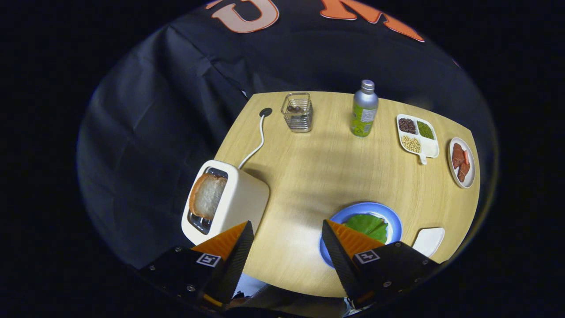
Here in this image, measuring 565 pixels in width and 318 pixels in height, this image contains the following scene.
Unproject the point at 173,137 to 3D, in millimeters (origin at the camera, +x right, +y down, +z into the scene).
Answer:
(-598, -165, 584)

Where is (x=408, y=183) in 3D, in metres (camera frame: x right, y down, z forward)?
(0.325, 0.058, 0.278)

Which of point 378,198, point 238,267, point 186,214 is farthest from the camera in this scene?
point 378,198

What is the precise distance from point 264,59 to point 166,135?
2.207ft

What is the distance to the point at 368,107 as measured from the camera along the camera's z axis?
259 millimetres

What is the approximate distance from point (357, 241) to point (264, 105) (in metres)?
0.626

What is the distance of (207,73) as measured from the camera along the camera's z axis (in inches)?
22.35

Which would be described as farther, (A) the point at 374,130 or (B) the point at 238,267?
(A) the point at 374,130

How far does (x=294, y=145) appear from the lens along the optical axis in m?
0.440

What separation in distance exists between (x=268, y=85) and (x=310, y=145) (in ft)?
2.155

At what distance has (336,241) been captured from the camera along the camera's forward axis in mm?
93

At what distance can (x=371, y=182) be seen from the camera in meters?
0.322

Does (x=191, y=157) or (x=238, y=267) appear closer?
(x=238, y=267)

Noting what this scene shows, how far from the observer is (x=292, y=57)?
46.2 centimetres

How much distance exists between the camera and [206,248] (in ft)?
0.253

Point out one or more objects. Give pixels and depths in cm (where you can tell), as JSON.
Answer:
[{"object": "flat green leaf", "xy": [367, 225], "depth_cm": 26.0}, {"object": "round blue plate", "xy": [395, 225], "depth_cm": 23.4}, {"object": "round pale-wood table", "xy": [309, 176], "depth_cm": 38.6}, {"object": "small white tray", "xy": [429, 240]}, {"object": "wire basket", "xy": [297, 112]}, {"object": "green label", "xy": [363, 110], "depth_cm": 27.2}]

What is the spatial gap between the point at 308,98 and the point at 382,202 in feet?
1.275

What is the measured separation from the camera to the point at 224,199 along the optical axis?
24.1 cm
